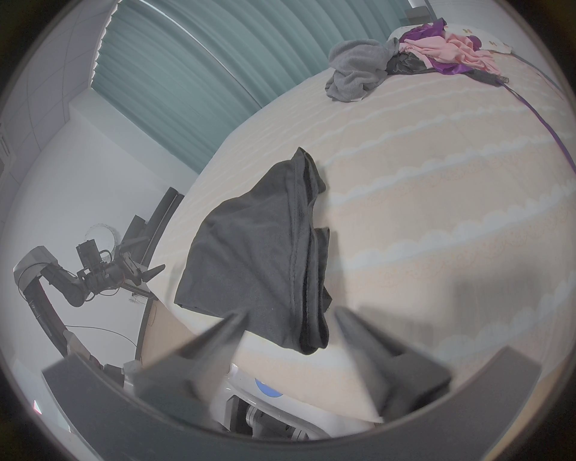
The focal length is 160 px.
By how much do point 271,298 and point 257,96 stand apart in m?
1.820

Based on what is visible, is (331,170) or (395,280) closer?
(395,280)

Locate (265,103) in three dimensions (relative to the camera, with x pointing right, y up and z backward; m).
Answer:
(-0.226, 1.301, -1.311)

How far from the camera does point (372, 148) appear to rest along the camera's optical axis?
170 mm

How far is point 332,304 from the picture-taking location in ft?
0.382

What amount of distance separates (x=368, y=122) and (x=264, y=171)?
8.49 inches

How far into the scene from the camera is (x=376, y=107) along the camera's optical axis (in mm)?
206

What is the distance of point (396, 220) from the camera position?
0.116 m

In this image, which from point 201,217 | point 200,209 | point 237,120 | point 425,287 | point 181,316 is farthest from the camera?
point 237,120

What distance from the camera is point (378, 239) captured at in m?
0.120

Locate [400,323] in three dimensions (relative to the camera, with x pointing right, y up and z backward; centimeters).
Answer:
(7.6, -6.2, -8.0)

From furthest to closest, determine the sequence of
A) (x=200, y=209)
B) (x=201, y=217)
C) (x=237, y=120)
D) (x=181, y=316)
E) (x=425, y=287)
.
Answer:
(x=237, y=120) → (x=200, y=209) → (x=201, y=217) → (x=181, y=316) → (x=425, y=287)

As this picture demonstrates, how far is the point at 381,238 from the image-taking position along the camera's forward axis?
11.8 cm

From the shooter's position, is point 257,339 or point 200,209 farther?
point 200,209

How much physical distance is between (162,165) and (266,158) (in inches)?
98.27

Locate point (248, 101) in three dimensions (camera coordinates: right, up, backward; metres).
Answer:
(-0.406, 1.343, -1.307)

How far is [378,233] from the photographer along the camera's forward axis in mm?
121

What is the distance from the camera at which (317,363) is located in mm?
98

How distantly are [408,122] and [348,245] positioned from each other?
0.646ft

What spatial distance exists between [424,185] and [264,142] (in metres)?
0.437

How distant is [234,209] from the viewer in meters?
0.265

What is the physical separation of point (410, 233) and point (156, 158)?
2851 mm

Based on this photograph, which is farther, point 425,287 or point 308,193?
point 308,193
